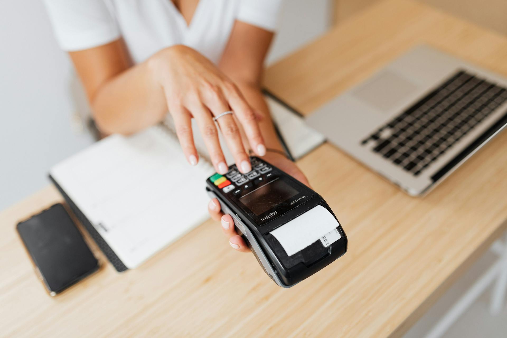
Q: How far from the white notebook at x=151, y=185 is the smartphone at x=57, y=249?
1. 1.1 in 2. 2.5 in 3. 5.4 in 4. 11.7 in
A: 3.
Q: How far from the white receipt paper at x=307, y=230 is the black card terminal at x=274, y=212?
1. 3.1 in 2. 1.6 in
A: 2.
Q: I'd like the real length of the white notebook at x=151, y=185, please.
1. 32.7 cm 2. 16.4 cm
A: 1.
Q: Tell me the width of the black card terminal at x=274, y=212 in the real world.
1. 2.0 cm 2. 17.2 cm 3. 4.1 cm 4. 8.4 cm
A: 4.
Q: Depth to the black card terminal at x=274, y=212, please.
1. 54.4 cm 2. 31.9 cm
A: 1.
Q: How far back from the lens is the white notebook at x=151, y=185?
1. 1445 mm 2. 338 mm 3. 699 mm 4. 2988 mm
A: 3.
